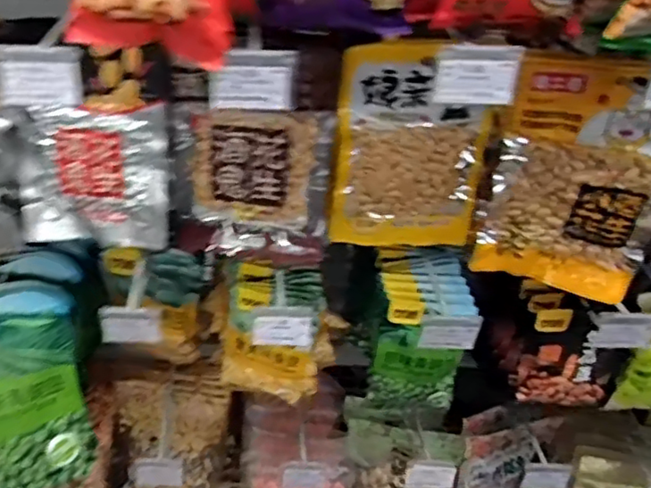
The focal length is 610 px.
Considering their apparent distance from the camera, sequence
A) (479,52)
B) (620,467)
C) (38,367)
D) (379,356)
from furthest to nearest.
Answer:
(620,467) → (379,356) → (38,367) → (479,52)

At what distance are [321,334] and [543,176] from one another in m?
0.32

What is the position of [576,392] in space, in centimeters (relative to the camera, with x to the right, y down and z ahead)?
(31.1, 18.9, 80.7)

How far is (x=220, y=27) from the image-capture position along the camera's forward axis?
1.511ft

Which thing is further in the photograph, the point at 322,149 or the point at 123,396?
the point at 123,396

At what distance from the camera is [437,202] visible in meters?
0.71

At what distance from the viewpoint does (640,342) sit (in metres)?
0.68

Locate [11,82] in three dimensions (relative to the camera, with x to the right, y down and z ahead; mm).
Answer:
(-238, -122, 452)

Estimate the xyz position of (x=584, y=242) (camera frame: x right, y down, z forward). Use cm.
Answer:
(26.5, 0.1, 68.5)

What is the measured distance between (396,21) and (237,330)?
0.38 metres

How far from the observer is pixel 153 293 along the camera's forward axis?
2.488 ft

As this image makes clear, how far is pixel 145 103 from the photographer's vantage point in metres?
0.61

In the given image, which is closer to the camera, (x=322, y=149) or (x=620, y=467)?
(x=322, y=149)

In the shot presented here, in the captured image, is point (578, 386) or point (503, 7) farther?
point (578, 386)

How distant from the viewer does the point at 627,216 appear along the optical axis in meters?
0.66

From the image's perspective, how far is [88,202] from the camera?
64.4cm

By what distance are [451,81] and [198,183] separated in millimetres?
294

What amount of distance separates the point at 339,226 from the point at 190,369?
0.38m

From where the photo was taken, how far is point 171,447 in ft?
3.01

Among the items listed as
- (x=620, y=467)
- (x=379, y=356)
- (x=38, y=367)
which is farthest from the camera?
(x=620, y=467)

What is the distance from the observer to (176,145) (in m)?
0.65

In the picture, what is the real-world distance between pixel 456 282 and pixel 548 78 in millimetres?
241

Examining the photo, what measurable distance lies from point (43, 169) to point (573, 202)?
1.820 feet
